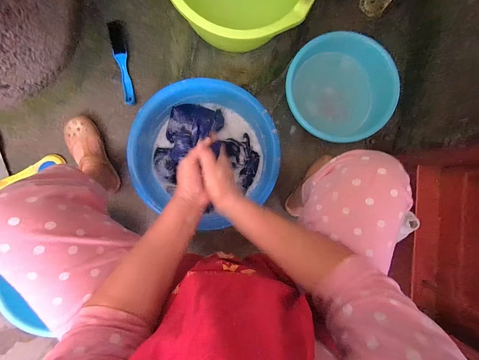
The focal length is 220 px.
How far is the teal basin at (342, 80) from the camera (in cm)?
70.6
